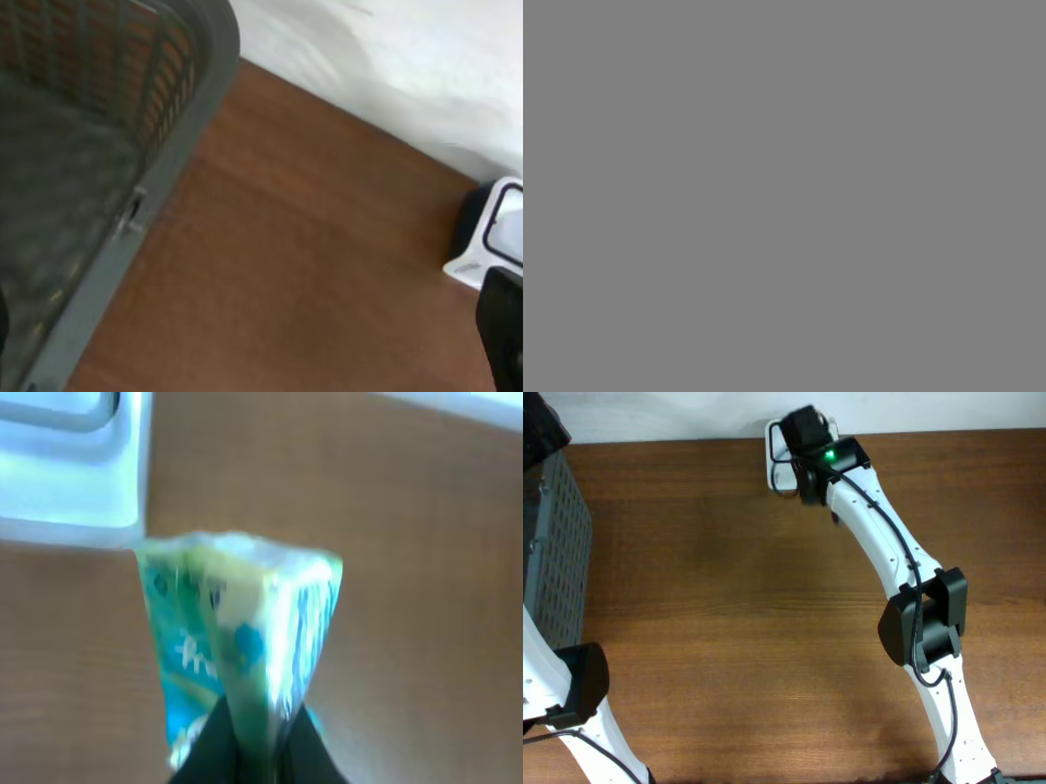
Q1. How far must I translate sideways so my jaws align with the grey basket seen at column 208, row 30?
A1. left by 2.4 cm

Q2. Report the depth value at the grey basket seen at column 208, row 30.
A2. 30.9 cm

